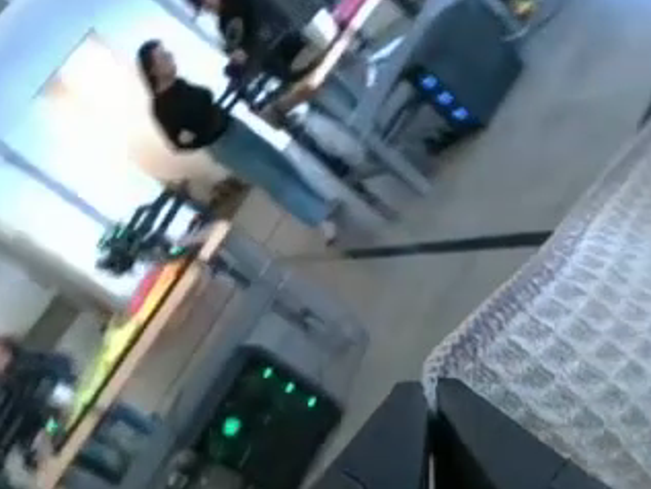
I'd like to know the distance between the point at (370, 331) and the point at (307, 95). Give it in cm. Roughly is fine. Leave out the unit. 117
Work out whether the point at (27, 171) or the point at (302, 85) is the more distant one. point at (27, 171)
What distance separates the point at (27, 171) from the point at (302, 85) in cm? Roughly is fine. Leave out the unit. 181
Hey, which is nearer the camera, the point at (370, 331) or the point at (77, 11)? point at (370, 331)
